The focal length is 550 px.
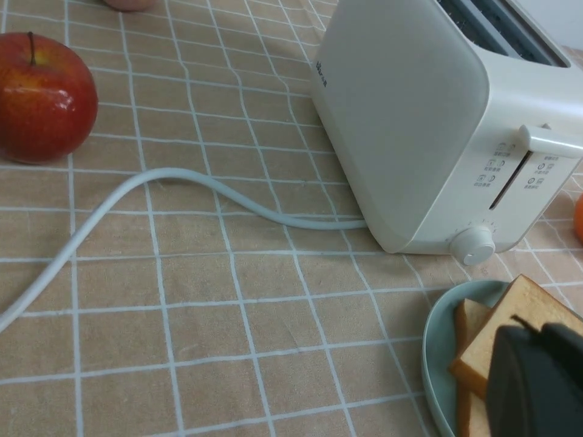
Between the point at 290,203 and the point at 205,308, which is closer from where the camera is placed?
the point at 205,308

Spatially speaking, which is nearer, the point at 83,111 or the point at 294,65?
the point at 83,111

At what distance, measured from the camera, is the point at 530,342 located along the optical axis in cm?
10.3

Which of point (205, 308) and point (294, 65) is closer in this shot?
point (205, 308)

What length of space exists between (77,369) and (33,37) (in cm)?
20.7

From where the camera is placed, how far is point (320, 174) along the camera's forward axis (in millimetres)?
466

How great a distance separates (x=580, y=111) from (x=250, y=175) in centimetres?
23.8

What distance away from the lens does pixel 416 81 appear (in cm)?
36.1

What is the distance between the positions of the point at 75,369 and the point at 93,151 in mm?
167

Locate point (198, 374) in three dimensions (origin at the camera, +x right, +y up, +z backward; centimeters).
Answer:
(-5.1, -8.7, -30.6)

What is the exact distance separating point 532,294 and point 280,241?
0.600 feet

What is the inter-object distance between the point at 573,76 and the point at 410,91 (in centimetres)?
11.7

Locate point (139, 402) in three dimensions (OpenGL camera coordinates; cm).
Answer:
(-7.7, -9.4, -28.5)

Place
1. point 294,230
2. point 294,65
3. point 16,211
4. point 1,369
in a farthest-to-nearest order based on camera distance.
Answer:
point 294,65
point 294,230
point 16,211
point 1,369

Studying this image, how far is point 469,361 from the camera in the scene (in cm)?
32.4

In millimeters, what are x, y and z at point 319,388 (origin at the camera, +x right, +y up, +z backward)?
(17, -103, -330)

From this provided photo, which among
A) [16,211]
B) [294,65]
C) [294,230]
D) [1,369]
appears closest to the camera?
[1,369]

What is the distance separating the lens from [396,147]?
37.9 centimetres

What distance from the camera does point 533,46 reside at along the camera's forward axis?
0.392 metres

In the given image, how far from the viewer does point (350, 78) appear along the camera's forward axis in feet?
1.418

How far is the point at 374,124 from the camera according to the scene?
400 mm

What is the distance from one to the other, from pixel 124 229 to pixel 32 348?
9.7 cm

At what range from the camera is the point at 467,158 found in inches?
13.54
